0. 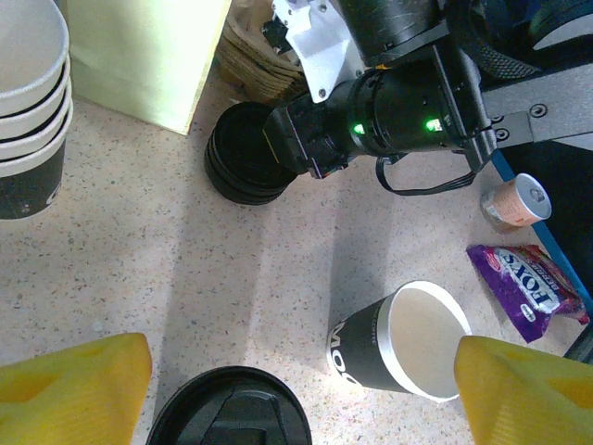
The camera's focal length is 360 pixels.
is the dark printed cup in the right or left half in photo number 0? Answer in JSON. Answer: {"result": "right"}
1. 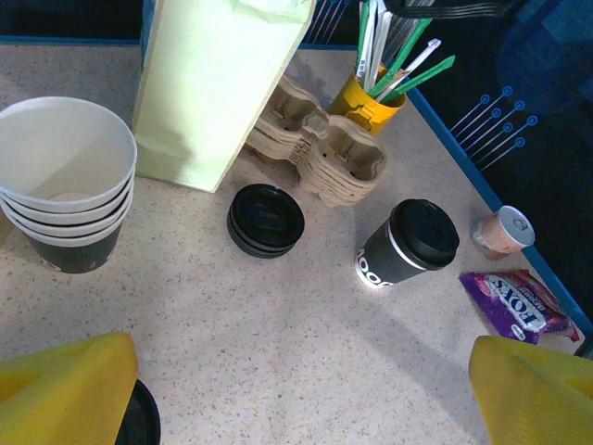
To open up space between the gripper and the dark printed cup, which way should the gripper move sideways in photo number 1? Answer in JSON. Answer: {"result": "left"}
